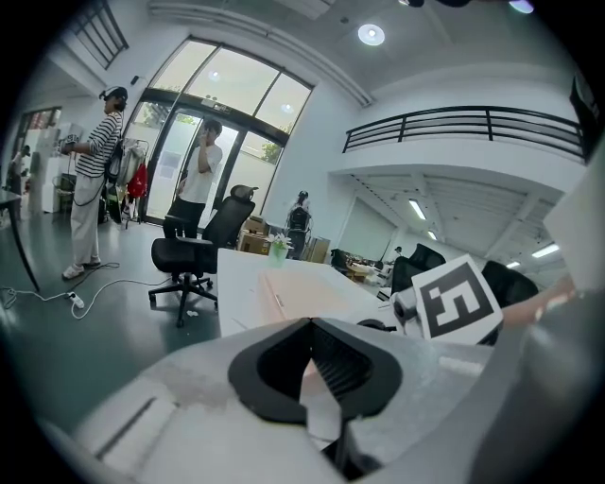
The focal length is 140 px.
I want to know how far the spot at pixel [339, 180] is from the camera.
around 3.31 m
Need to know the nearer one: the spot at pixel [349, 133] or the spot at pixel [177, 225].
the spot at pixel [177, 225]
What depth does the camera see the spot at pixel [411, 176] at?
around 1.93 m
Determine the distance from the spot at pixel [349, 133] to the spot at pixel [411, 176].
around 1.97 m
